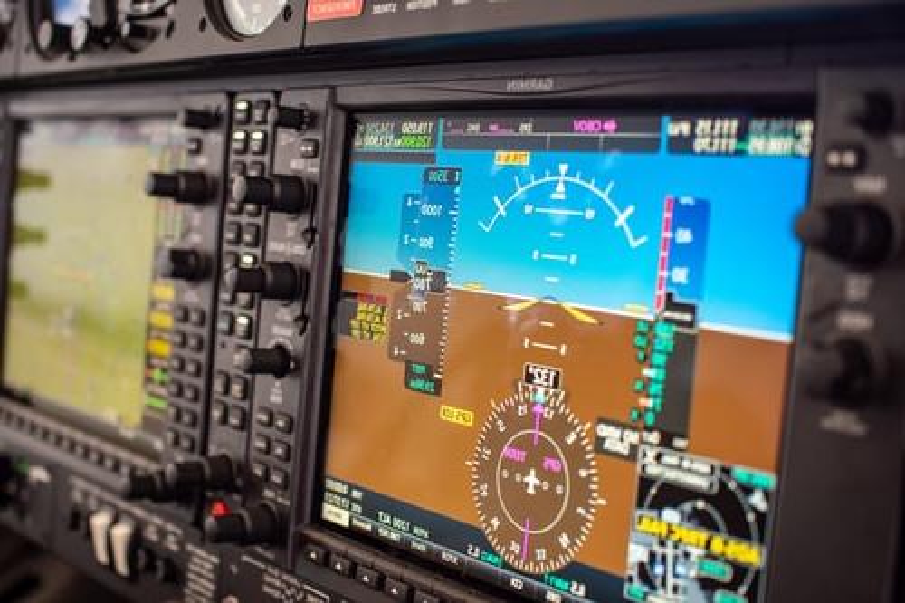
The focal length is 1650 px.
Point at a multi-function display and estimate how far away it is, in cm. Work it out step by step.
Pixel: (571, 346)
Endpoints: (538, 596), (600, 111)
Apparent span = sqrt((600 - 538)^2 + (596 - 111)^2) = 489 px
Real span ≈ 15.8 cm
Distance = focal length * real span / apparent span = 1650 * 15.8 / 489 = 53.3 cm
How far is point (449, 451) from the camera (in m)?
0.571
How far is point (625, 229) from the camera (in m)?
0.518
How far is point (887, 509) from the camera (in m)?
0.454
